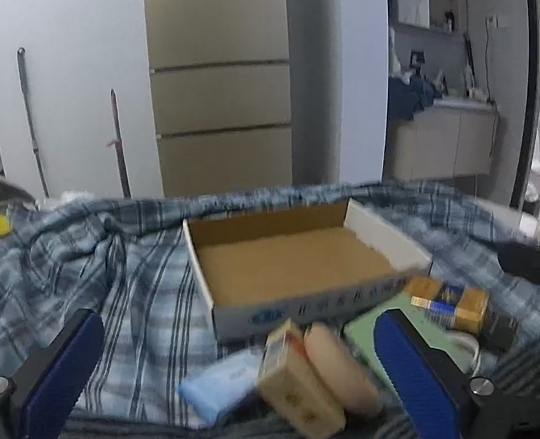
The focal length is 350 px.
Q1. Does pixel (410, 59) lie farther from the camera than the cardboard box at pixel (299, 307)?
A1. yes

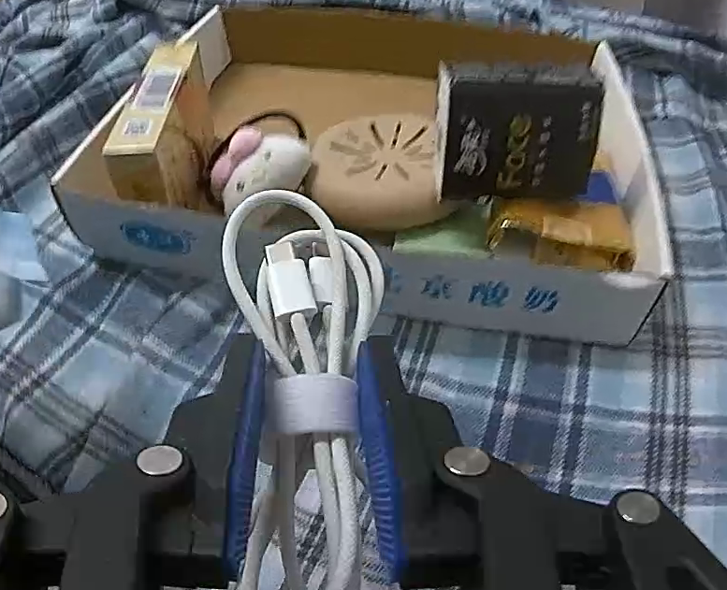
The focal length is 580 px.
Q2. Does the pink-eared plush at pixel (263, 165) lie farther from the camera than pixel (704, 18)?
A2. no

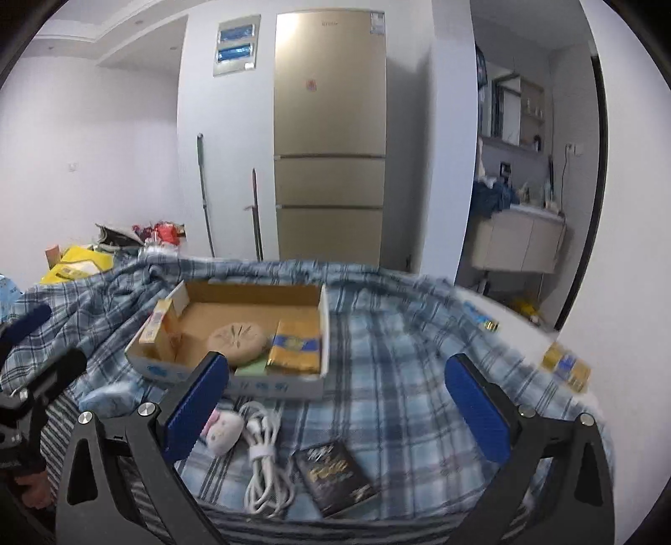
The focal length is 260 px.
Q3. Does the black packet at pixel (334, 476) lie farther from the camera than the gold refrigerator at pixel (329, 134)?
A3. no

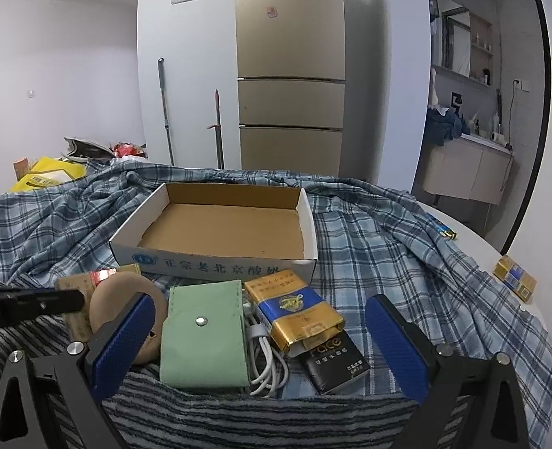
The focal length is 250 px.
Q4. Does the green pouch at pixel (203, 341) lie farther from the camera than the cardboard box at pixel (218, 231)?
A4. no

